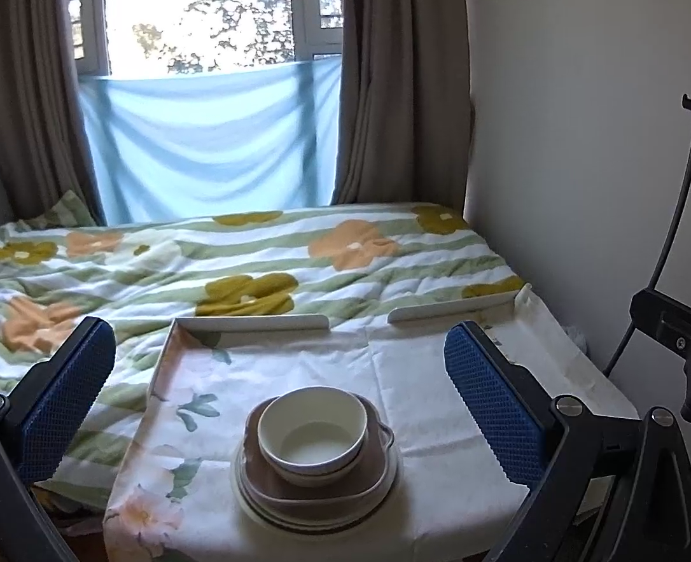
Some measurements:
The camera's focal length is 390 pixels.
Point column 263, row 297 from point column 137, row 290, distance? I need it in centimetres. about 37.9 cm
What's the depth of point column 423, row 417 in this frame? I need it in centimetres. about 51.9 cm
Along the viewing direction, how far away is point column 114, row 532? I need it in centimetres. about 32.6 cm
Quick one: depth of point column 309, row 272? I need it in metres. about 1.157 m
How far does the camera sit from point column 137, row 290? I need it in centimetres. about 103.4 cm
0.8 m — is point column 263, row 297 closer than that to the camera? no
